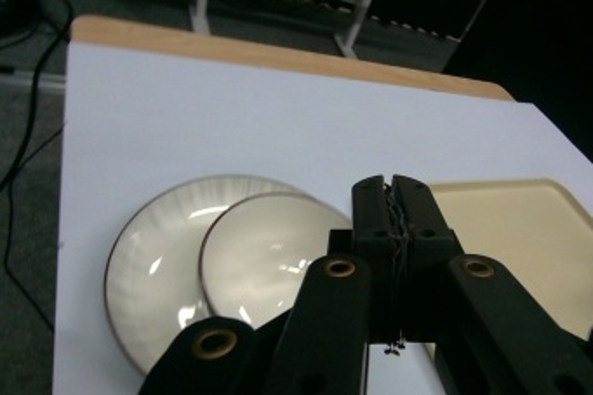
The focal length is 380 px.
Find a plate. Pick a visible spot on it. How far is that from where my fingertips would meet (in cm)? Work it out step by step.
Where the fingertips would meet: pixel (383, 222), depth ≈ 11.4 cm
Plate: pixel (155, 300), depth ≈ 24.3 cm
Forward = object depth - fingertip depth = 24.3 - 11.4 = 12.9 cm
Right of the fingertips ≈ -13.7 cm
Down from the fingertips ≈ 5.9 cm
Straight-line distance = √(forward² + right² + down²) = √(12.9² + (-13.7)² + 5.9²) = 19.7 cm
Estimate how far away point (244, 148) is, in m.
0.379
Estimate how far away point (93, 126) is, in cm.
32.7
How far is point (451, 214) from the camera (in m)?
0.438
